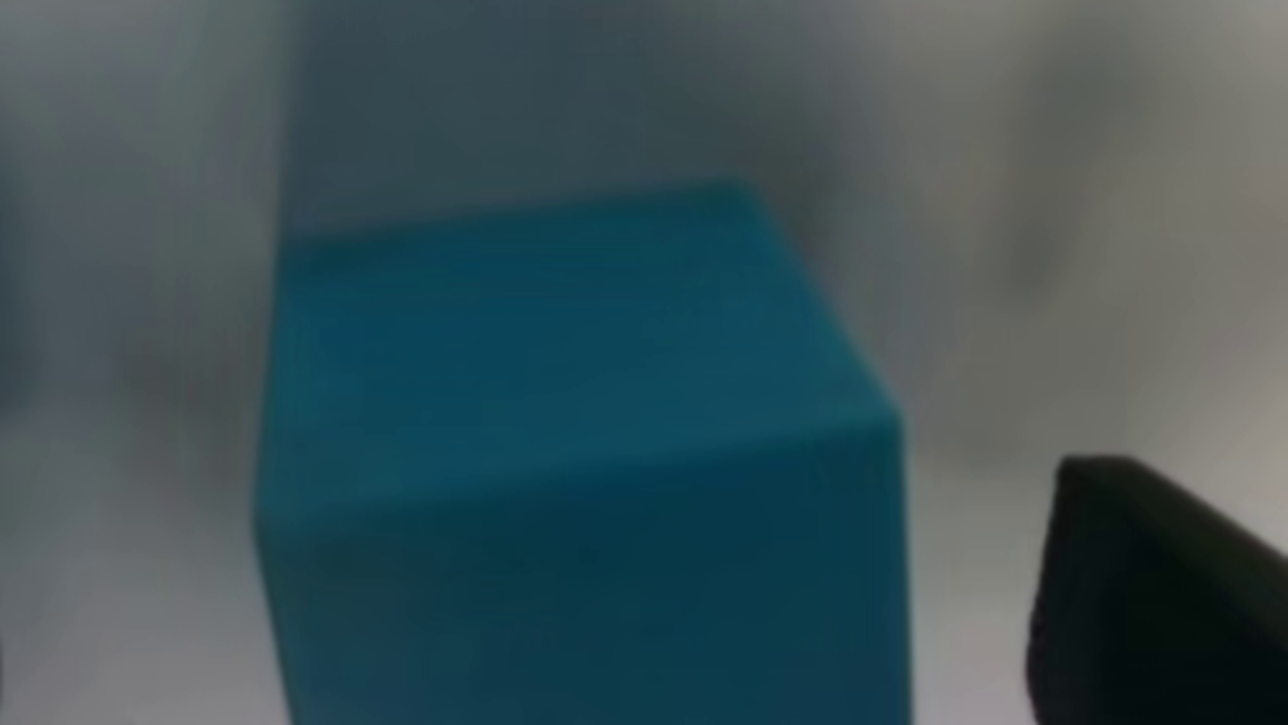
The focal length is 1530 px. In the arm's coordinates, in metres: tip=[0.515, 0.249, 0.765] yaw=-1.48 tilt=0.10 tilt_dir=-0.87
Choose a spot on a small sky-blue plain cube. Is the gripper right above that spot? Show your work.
Small sky-blue plain cube: at (577, 491)
Where the gripper would land: (535, 509)
Offset right in the image ≈ 0.000 m
Offset up in the image ≈ 0.018 m
Image right, in the arm's axes = (cos(yaw), sin(yaw)) = (cos(-1.48), sin(-1.48)) = (0.091, -0.996)
Image up, in the arm's axes = (-sin(yaw), cos(yaw)) = (0.996, 0.091)
Move = offset right × image right + offset up × image up = 0.000 × (0.091, -0.996) + 0.018 × (0.996, 0.091) = (0.018, 0.002) m
New position = tip + move = (0.515, 0.249) + (0.018, 0.002) = (0.533, 0.251) m
Distance to move = √(0.018² + 0.002²) = 0.018 m
Lined up (within 0.02 m)? 0.018 < 0.02, so yes
